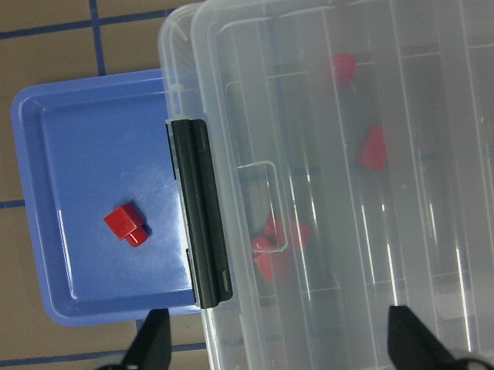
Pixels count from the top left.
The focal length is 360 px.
**Pulled directly away from the camera, would the latch lead the way ahead of the block at (125,223)?
[A] no [B] yes**
A

**Relative to the gripper, which way, right or left in the camera view, is the latch's sideways misalignment?
[A] left [B] right**
A

**Starting from the middle of the photo, should the arm slide right or left to avoid the block at (125,223)?
[A] right [B] left**
A

